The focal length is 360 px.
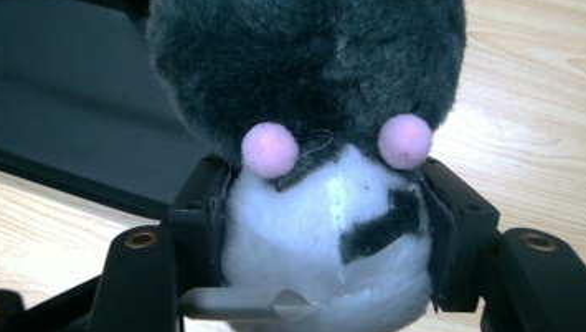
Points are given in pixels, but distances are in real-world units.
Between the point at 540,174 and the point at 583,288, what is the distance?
234mm

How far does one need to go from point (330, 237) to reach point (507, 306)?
0.036m

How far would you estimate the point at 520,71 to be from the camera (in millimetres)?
265

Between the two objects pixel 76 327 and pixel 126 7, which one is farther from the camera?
pixel 126 7

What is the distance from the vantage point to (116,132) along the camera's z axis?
266mm

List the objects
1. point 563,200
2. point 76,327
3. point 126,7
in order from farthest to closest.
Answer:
point 126,7
point 563,200
point 76,327

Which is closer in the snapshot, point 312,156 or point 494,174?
point 312,156

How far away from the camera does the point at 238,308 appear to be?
0.072 metres

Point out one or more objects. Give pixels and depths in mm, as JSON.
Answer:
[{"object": "plush toy", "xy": [326, 123], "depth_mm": 78}]

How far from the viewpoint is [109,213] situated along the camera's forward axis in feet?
0.862

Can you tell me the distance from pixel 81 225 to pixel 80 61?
126mm

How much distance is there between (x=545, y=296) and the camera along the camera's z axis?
0.057m

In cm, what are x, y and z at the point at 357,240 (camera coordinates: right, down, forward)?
(1.4, 1.6, 7.6)

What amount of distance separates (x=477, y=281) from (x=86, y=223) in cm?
26.9

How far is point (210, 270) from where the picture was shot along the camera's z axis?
0.254 ft

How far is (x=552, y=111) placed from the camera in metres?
0.260

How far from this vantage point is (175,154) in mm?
263

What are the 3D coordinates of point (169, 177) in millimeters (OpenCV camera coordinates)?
(-91, 9, 261)
